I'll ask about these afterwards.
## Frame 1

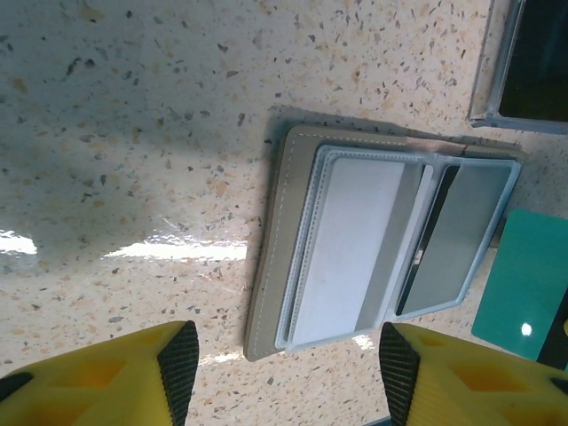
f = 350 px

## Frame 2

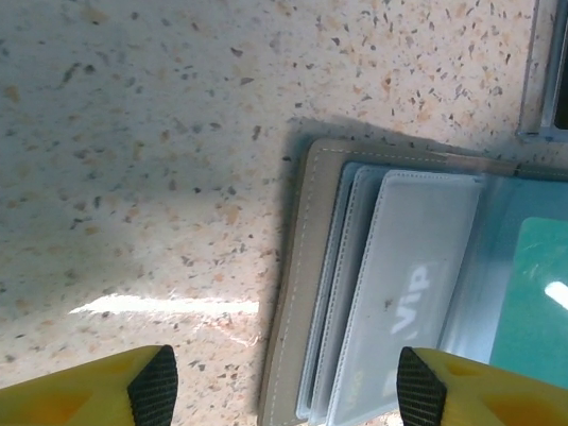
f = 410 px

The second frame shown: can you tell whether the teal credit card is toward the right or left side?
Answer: Right
